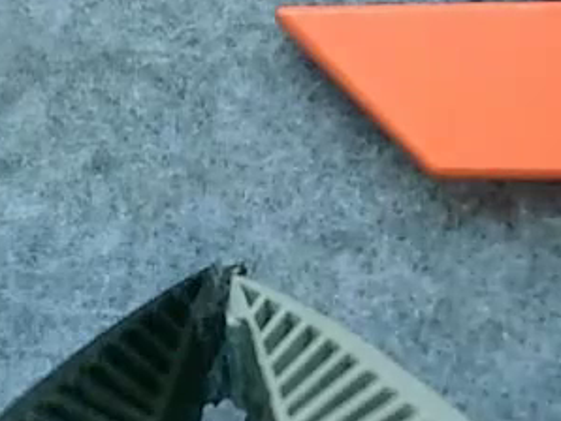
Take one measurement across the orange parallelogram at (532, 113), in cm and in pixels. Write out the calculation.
Real span ≈ 2.5 cm
Edges: (532, 180), (534, 3)
Apparent span = √((534 − 532)² + (180 − 3)²) = 177 px
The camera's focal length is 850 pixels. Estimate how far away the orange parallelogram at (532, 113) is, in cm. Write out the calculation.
Depth = focal length × real span / apparent span = 850 × 2.5 / 177 = 12.0 cm
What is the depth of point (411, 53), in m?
0.123
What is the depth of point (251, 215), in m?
0.135
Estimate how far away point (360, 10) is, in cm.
12.5
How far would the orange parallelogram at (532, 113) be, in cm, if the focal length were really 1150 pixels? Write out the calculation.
Depth = focal length × real span / apparent span = 1150 × 2.5 / 177 = 16.2 cm
